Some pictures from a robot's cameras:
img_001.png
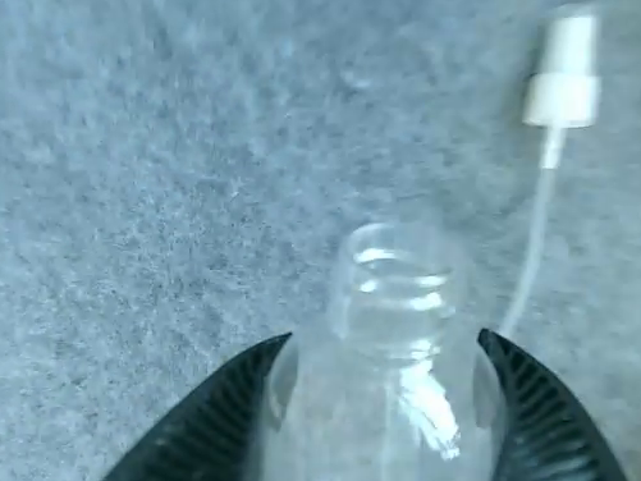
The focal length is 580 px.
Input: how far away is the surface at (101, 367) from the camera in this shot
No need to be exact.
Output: 239 millimetres, roughly.
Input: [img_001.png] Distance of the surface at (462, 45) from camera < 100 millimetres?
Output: no
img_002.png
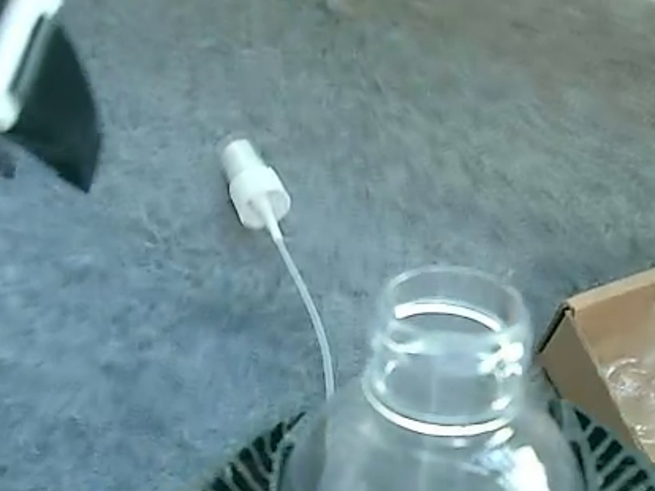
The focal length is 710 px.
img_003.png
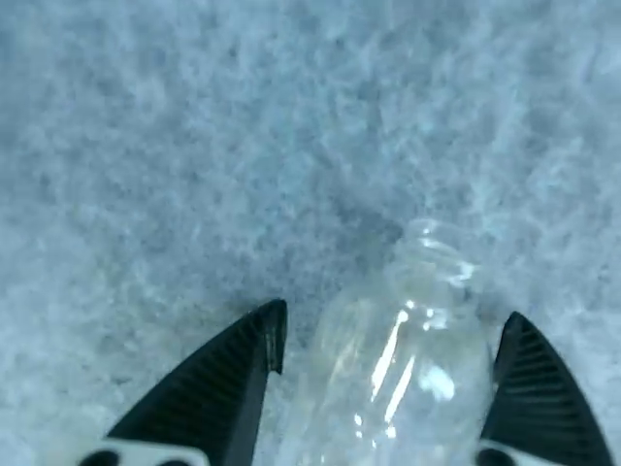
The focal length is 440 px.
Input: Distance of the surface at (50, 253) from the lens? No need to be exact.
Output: 115 millimetres, roughly.
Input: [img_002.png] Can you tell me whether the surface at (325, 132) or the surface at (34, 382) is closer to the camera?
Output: the surface at (34, 382)
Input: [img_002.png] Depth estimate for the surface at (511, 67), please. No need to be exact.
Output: Roughly 387 millimetres from the viewpoint.
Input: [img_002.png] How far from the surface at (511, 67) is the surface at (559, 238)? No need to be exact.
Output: Best guess: 115 millimetres.
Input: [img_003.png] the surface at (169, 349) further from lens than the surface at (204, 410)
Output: yes
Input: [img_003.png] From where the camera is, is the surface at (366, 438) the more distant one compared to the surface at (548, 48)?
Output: yes
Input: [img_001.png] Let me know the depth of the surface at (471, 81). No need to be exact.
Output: About 222 millimetres.
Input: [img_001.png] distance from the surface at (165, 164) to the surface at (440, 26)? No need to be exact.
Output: Estimated: 118 millimetres.
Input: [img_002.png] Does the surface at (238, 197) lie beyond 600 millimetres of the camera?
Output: no
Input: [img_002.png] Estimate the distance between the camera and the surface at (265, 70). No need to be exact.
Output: I'd estimate 383 millimetres.
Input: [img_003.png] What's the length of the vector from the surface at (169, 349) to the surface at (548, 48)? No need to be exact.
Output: Around 122 millimetres, point to point.
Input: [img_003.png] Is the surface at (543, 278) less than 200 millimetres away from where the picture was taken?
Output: yes
